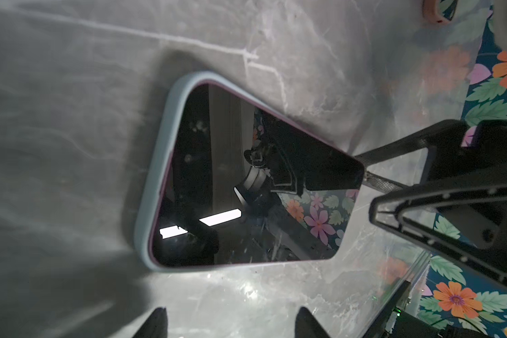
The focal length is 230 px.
Compared with the jaws, is the phone at column 251, row 189 on the left or the right? Answer in JSON.
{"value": "right"}
State the up/down offset of the phone at column 251, row 189 from the gripper's pointing line in the tool frame. (in centimetres) Answer in JSON. Count down as positive.
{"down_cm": -3.8}
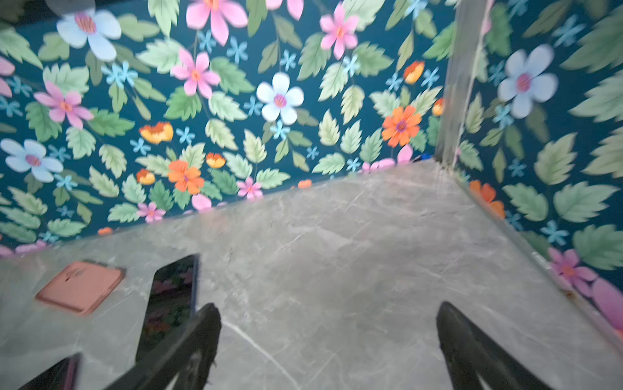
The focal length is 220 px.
Compared with the jaws, is the phone at column 169, row 310 on the left or the right? Answer in JSON.
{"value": "left"}
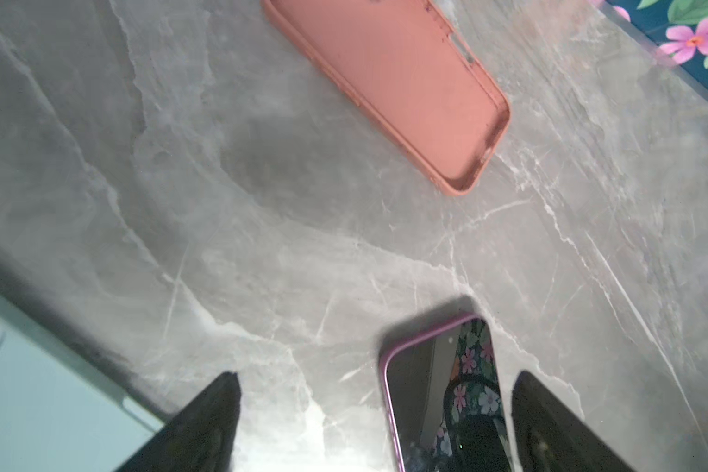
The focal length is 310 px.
Compared with the jaws, is the purple-cased phone at column 462, row 318 on the left or the right? Answer in JSON.
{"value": "right"}
